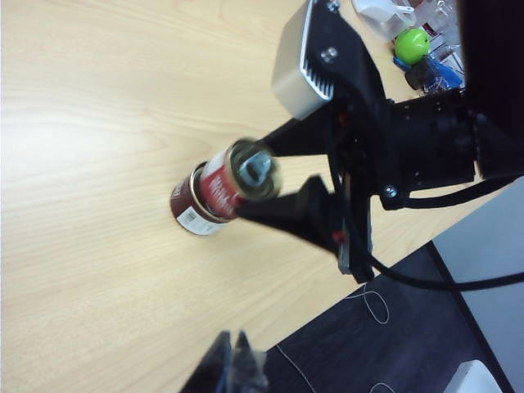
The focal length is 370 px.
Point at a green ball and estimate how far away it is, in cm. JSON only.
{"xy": [411, 46], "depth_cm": 91.5}
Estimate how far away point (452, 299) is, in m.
2.113
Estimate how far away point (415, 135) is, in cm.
21.8
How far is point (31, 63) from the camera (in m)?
0.287
